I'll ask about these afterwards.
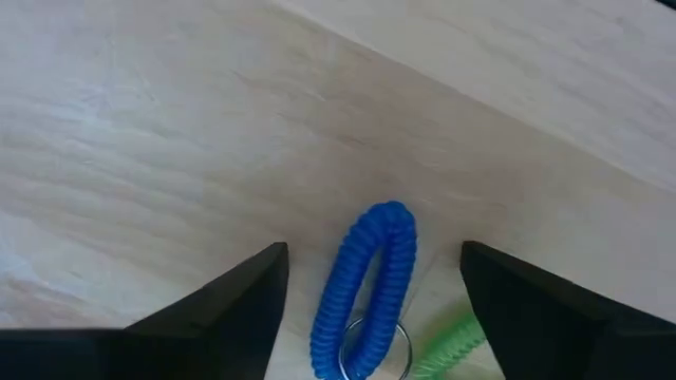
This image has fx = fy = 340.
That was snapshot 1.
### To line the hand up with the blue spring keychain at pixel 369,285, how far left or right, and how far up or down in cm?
0.1 to the left, 1.0 down

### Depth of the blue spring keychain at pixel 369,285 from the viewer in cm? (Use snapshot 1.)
11.0

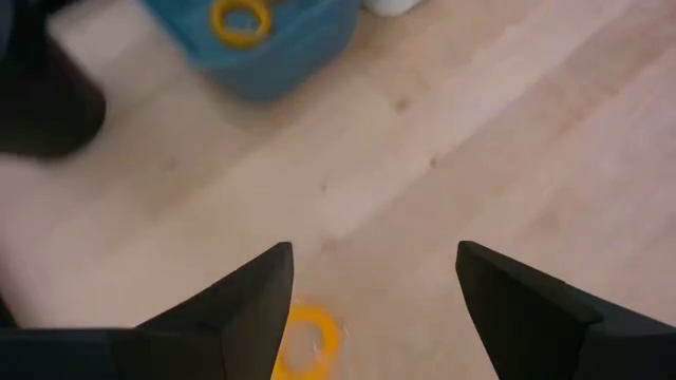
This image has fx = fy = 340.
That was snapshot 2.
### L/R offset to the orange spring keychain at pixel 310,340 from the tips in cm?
3.1 to the left

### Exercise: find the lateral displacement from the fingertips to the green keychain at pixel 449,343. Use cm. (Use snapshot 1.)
2.6 to the right

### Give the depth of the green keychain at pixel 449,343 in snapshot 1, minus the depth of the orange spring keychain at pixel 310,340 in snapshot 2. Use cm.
-12.0

